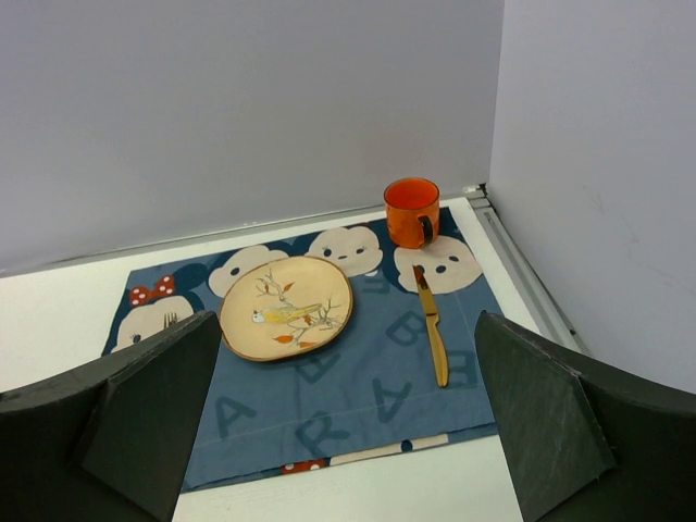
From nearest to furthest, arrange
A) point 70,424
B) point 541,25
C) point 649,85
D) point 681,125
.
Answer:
1. point 70,424
2. point 681,125
3. point 649,85
4. point 541,25

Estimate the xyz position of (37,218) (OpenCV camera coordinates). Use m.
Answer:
(-0.562, -0.075, 0.776)

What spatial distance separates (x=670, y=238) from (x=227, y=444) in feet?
1.66

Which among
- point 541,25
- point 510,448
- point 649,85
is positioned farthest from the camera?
point 541,25

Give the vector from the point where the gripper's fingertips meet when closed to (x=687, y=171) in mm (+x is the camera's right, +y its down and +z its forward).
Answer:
(288, -94, 206)

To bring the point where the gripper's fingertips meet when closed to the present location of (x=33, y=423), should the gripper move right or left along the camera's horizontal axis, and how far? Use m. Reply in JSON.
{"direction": "left", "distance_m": 0.047}

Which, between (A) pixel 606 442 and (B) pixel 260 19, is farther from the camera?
(B) pixel 260 19

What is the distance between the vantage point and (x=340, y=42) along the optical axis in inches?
24.69

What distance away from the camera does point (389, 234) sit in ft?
2.42

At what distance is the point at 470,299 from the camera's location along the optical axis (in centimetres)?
60.6

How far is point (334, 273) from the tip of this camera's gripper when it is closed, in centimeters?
51.4

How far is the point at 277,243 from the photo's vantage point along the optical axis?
76.5 centimetres

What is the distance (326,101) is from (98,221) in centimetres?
48.1

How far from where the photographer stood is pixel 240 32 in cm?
60.3

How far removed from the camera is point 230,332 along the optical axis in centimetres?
60.4

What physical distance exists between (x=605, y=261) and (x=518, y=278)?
0.15m

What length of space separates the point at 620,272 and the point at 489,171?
378 millimetres

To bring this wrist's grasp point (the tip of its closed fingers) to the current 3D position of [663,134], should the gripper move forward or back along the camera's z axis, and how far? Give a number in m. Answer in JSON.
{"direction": "forward", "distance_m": 0.223}

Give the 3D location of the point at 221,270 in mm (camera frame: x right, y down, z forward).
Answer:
(-210, 19, 734)

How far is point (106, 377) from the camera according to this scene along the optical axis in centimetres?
8.5

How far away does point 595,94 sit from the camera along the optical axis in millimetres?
452

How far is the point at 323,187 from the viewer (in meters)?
0.80

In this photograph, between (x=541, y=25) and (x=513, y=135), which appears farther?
(x=513, y=135)

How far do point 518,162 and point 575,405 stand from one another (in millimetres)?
660

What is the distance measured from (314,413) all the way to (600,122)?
457 mm

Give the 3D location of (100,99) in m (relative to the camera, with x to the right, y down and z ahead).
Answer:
(-0.371, -0.243, 0.645)

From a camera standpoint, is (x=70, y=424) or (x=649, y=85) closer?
(x=70, y=424)
